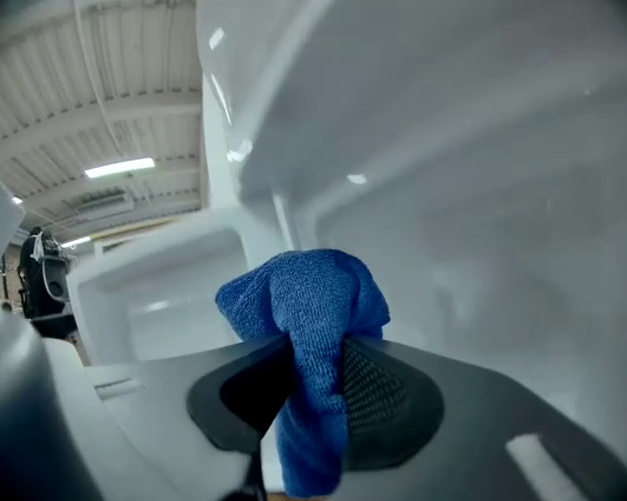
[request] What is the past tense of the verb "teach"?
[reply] The past tense of "teach" is "taught".
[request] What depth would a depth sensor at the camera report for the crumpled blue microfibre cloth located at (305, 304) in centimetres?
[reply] About 9.0 centimeters
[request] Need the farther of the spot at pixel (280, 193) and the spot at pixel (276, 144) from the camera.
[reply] The spot at pixel (280, 193)
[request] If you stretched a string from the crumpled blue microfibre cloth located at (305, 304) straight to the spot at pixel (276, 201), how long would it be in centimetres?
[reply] About 7.5 centimeters
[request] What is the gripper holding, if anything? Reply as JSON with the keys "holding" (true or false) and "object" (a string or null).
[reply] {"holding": true, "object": "blue cloth"}
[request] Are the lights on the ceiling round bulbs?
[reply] No, the ceiling lights are long and rectangular.
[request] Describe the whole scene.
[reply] A gripper with dark pads is in front of a large, glossy white surface with smooth, moulded curves, and a blue cloth is pinched between its jaws. A white recessed section is to the left. Further back on the left are a pale ribbed ceiling with bright lights and some dark equipment.
